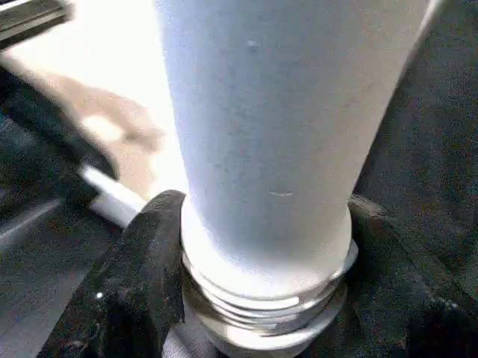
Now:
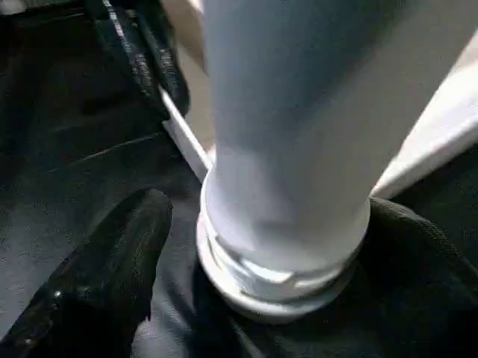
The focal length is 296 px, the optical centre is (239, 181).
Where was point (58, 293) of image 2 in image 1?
on the gripper
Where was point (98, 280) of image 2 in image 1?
on the gripper
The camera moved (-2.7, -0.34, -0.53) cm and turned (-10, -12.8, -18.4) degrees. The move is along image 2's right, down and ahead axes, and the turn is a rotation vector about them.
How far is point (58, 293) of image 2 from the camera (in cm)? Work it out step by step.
Same point in image 1: it moves with the camera, so can't triangulate
Depth ≈ 6.3 cm
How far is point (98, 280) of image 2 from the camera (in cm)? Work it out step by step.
Same point in image 1: it moves with the camera, so can't triangulate
Depth ≈ 6.7 cm
